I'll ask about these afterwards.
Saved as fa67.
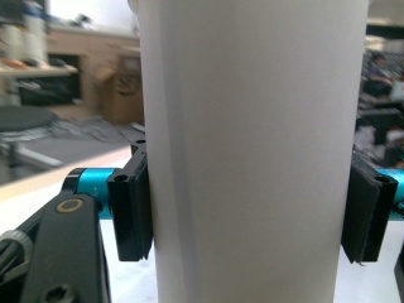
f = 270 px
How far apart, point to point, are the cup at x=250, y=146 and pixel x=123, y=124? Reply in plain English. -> The distance is about 2.74 m.
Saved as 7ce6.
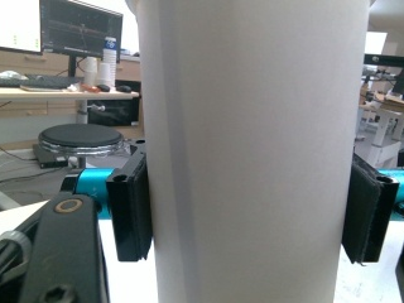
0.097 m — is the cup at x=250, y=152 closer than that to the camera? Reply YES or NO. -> YES
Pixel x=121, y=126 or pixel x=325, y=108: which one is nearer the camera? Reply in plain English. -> That would be pixel x=325, y=108.
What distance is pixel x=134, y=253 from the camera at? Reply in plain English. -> The depth is 0.08 m.
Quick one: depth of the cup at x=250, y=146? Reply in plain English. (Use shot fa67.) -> The cup at x=250, y=146 sits about 0.06 m away.
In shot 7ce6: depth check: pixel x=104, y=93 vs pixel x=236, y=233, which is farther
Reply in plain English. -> Pixel x=104, y=93 is deeper.
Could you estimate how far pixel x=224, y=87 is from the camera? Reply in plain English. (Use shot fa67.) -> Close to 0.06 m.
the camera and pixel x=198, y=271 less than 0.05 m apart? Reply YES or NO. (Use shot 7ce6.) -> NO
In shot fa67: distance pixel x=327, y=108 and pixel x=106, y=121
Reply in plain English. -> That's roughly 2.84 m.
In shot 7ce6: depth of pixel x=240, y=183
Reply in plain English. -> Looks like 0.07 m.
